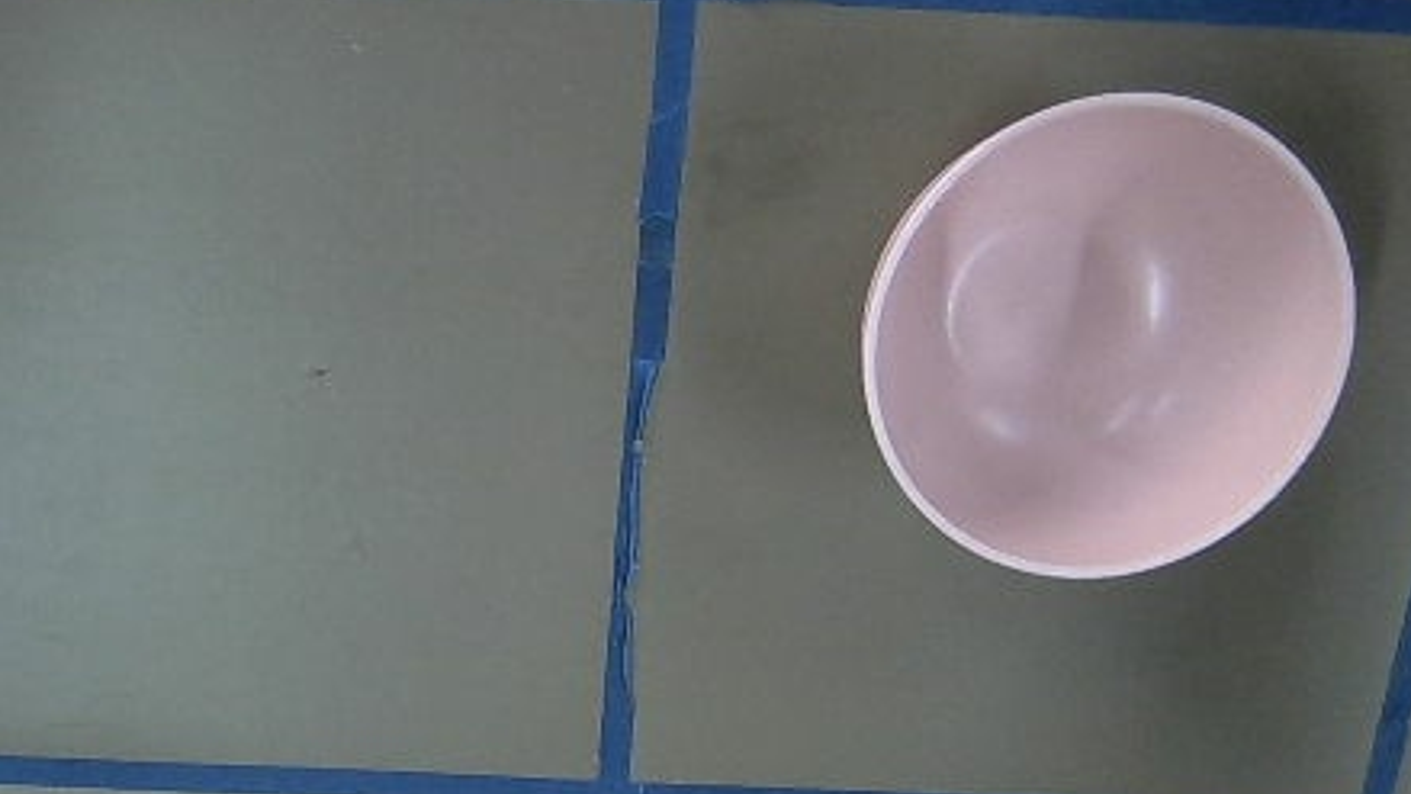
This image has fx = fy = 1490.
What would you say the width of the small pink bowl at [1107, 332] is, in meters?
0.118 m.
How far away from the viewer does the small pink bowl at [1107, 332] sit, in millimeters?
409 mm.
